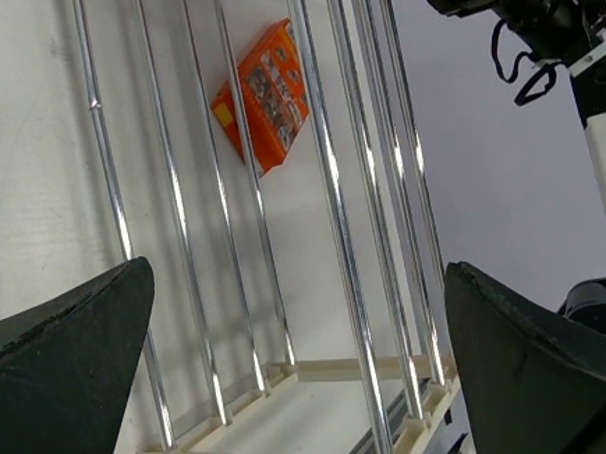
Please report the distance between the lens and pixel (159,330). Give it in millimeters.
429
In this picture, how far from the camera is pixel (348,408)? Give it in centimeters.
67.6
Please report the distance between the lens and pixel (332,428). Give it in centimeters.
63.6
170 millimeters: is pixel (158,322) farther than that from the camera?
yes
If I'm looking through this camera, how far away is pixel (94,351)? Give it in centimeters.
11.2
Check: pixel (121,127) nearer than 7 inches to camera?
no
